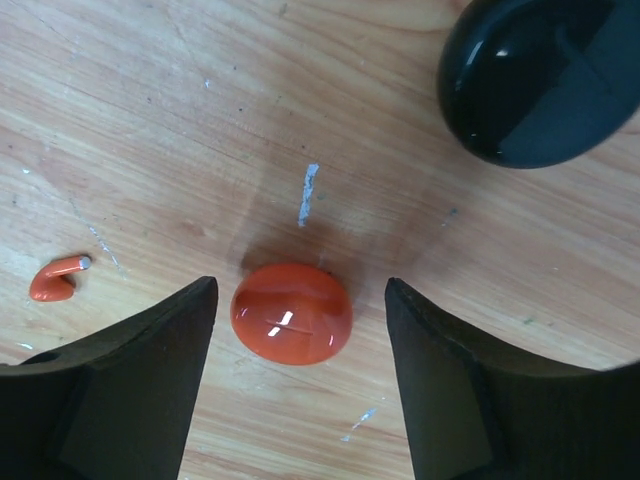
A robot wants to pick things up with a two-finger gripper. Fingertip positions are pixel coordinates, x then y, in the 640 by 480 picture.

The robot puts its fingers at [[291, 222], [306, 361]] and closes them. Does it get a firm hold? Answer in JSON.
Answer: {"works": true}

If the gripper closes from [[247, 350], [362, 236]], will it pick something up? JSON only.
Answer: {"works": true}

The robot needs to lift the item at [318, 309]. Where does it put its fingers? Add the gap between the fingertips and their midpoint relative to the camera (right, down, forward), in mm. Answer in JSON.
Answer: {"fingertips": [[210, 286], [378, 318]], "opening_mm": 71, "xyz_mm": [-9, 27, 162]}

